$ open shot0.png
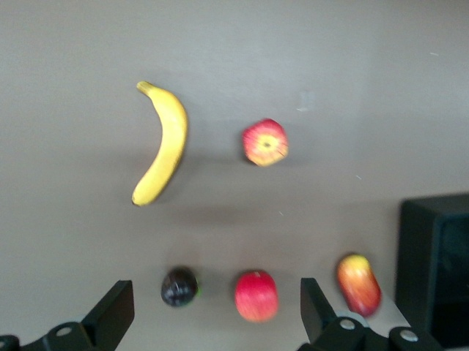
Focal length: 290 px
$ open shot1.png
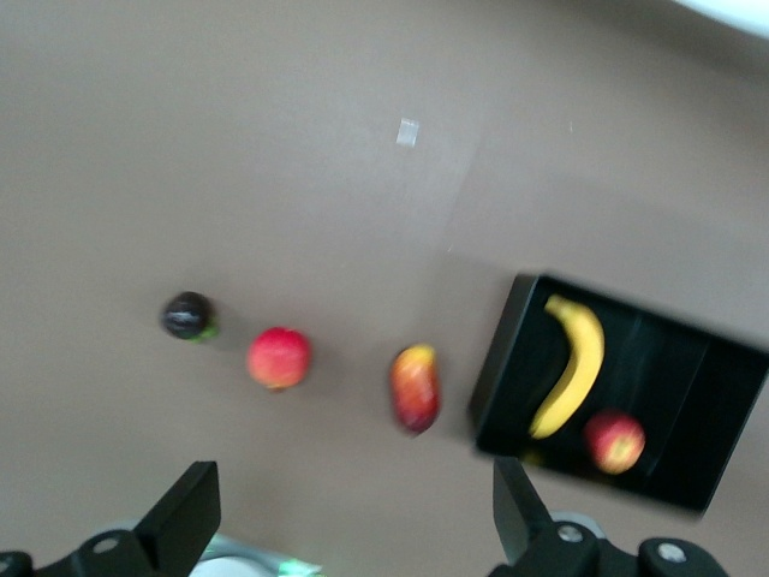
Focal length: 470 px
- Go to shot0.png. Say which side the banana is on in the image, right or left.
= left
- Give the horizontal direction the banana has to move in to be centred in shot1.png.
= left
